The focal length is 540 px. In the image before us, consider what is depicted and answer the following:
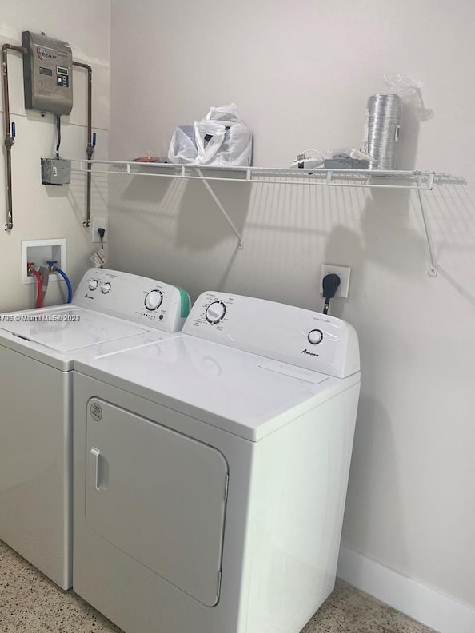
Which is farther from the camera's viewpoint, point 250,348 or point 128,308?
point 128,308

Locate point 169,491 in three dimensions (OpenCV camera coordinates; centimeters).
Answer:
(-18, 47, 144)

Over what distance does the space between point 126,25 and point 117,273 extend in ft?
3.61

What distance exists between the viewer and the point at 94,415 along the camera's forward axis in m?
1.60

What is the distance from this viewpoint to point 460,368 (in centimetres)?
168

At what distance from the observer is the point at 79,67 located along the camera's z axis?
2338 mm

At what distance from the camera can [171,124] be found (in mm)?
2273

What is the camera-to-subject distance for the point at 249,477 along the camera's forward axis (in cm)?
128

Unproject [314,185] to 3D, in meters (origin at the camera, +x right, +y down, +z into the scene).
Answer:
(0.26, -0.44, 1.81)

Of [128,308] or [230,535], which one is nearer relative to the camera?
[230,535]

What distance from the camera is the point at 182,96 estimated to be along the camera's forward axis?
2220 millimetres

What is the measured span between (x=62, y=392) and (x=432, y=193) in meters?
1.30

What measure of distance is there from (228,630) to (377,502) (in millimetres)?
740

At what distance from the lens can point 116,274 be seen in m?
2.32

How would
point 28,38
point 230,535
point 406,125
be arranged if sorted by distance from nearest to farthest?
point 230,535, point 406,125, point 28,38

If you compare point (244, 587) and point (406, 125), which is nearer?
point (244, 587)

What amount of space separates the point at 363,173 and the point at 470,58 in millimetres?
444

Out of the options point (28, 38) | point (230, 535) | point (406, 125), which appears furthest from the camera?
point (28, 38)

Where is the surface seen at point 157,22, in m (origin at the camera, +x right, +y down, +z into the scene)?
(-0.33, -1.23, 2.26)

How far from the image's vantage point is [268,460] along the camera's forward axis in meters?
1.32

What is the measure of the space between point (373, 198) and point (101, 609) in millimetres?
1606

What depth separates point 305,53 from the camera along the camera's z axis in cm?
186

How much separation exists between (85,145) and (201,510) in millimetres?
1755
